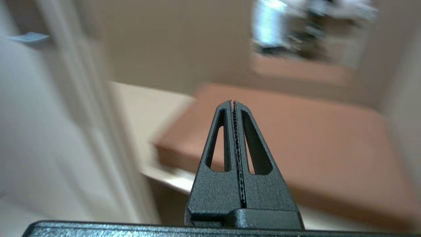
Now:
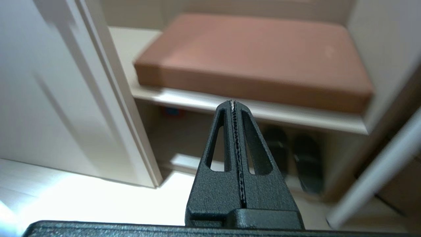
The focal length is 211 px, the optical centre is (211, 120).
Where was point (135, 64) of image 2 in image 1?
[156, 143]
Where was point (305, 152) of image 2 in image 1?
out of view
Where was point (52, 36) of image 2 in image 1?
[73, 130]
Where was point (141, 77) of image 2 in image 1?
[158, 156]
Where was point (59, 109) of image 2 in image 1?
[73, 182]
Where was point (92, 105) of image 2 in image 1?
[104, 188]
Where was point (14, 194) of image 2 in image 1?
out of view
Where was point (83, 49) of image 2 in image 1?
[99, 145]
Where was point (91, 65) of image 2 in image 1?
[106, 158]
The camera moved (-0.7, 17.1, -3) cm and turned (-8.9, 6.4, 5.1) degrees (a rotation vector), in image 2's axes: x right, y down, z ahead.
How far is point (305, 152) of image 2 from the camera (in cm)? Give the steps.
Match in image 1: out of view, so can't triangulate
Estimated depth: about 88.8 cm
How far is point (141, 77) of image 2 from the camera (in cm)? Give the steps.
Match in image 1: (158, 156)
Lens distortion: small
Corrected for the turn = (158, 156) rotated by (8.9, -6.4, -5.1) degrees = (135, 129)
Parallax in y = 129 - 77 = 52 px
Pixels from centre = 129 - 120 = 9 px
Depth = (focal length * move down - pixels from centre * move ahead) / parallax = (211 * 17.1 - 9 * (-3)) / 52 = (3608.1 - (-27)) / 52 = 3635.1 / 52 = 69.9 cm
